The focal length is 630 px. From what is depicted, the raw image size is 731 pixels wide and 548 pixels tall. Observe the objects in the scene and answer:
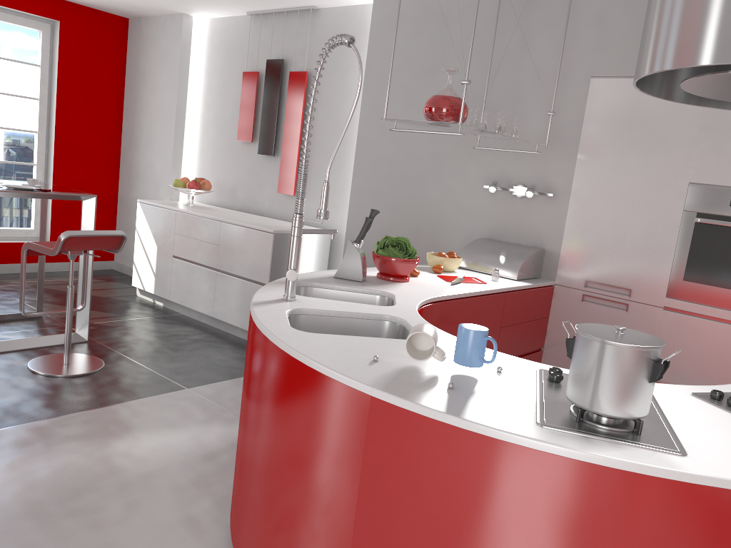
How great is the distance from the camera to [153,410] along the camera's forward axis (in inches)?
131

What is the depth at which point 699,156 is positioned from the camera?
316cm

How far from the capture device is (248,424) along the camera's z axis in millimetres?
1986

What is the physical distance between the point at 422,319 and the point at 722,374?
1.84m

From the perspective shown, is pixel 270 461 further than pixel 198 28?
No

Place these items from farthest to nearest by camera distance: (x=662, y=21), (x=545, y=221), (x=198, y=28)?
(x=198, y=28), (x=545, y=221), (x=662, y=21)

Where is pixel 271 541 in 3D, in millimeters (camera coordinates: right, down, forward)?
(-263, 752, 1776)

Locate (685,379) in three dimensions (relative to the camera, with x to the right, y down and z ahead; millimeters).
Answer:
(1643, 544, 3250)

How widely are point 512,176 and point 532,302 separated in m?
0.81

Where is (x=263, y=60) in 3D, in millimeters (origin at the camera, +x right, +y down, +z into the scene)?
(-882, -1855, 5491)

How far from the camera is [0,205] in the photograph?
5.98 metres

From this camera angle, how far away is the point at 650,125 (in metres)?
3.30

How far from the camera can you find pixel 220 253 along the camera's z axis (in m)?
4.90

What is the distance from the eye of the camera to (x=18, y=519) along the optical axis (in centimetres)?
226

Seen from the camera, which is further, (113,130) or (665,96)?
(113,130)

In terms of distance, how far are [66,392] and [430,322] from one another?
206cm

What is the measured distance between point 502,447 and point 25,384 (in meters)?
3.04

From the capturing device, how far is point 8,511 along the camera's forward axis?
90.4 inches

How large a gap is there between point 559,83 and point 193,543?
3.00 meters

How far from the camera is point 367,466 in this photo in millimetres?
1482

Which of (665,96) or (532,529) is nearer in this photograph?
(532,529)

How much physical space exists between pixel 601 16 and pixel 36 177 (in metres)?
5.27

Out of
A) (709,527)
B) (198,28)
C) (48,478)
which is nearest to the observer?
(709,527)
